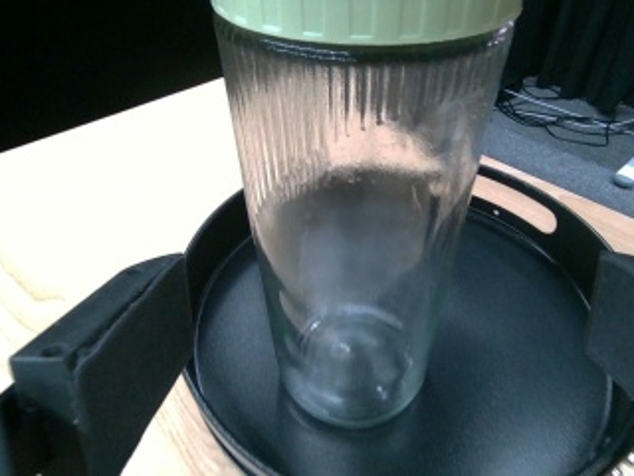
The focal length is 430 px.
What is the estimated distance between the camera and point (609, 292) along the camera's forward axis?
0.079 m

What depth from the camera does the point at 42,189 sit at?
1.227 feet

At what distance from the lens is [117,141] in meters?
0.425

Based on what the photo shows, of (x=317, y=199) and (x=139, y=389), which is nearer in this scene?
(x=139, y=389)

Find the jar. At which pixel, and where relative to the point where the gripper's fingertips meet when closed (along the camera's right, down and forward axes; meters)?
(363, 238), offset (-0.002, -0.006, 0.024)

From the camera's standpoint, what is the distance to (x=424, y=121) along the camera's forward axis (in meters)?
0.113

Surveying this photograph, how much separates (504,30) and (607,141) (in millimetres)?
1856

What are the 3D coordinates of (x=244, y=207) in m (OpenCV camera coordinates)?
(-0.048, -0.021, 0.293)

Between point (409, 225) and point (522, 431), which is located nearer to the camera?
point (409, 225)

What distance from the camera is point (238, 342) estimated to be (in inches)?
9.88

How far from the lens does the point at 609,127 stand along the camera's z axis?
165.4 cm

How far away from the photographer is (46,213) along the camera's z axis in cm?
35.0

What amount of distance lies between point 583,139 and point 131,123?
1.711 m

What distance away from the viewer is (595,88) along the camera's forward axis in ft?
5.979

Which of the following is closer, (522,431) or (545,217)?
(522,431)

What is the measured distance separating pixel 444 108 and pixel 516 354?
18.0 cm

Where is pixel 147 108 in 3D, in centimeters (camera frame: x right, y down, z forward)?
(-18.1, -14.0, 47.5)

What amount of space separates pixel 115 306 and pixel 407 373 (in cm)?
15.4
